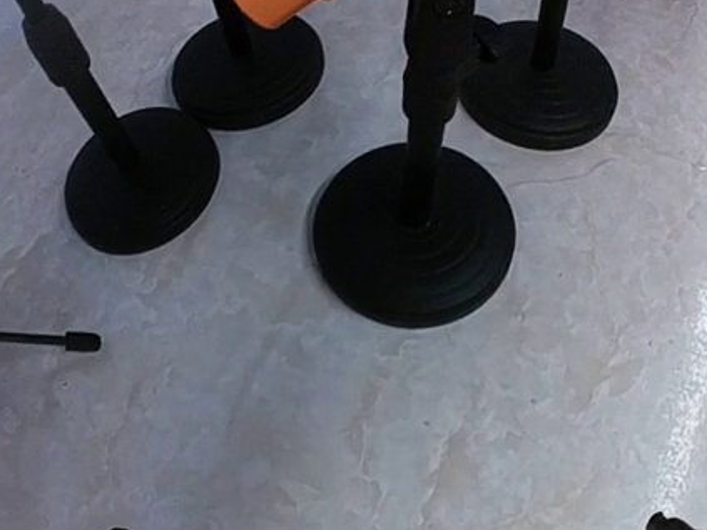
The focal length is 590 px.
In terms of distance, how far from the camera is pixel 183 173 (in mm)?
360

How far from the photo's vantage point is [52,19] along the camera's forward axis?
247 mm

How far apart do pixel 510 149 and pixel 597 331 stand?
5.07 inches

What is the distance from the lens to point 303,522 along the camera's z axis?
0.276m

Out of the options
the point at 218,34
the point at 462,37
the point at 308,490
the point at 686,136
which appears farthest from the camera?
the point at 218,34

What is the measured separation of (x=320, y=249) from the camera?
1.085 feet

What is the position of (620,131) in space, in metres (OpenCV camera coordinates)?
(0.179, -0.091, 0.363)

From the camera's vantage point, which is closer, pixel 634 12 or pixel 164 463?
pixel 164 463

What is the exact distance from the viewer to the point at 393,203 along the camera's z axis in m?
0.330

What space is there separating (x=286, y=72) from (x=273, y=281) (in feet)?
0.490

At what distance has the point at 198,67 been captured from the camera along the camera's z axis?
0.397 m

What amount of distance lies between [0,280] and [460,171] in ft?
1.023

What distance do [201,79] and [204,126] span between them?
3.5 cm

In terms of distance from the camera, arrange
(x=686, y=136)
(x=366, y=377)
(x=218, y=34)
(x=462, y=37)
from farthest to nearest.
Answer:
1. (x=218, y=34)
2. (x=686, y=136)
3. (x=366, y=377)
4. (x=462, y=37)

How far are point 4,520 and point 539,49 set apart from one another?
0.445 metres

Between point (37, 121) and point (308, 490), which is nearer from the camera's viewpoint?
point (308, 490)

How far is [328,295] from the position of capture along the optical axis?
329mm

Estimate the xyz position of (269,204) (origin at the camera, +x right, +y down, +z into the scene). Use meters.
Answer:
(-0.051, -0.037, 0.360)

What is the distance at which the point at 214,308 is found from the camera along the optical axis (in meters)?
0.333

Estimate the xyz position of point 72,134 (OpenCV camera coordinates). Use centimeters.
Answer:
(-21.3, -9.8, 40.6)

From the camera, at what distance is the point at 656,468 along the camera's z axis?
0.879 ft

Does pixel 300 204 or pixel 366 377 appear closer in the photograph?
pixel 366 377

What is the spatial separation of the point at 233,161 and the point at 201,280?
85 mm
